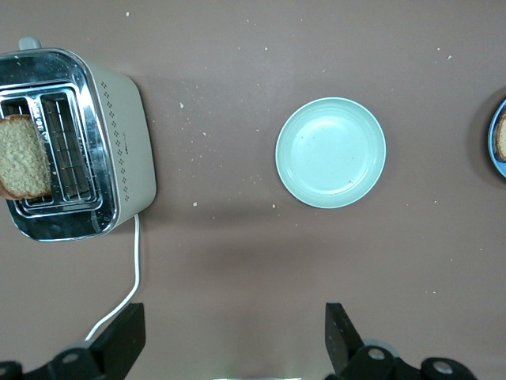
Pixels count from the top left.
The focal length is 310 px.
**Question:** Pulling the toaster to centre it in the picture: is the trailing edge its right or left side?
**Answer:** Left

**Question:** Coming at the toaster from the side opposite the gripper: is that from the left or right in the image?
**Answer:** Left

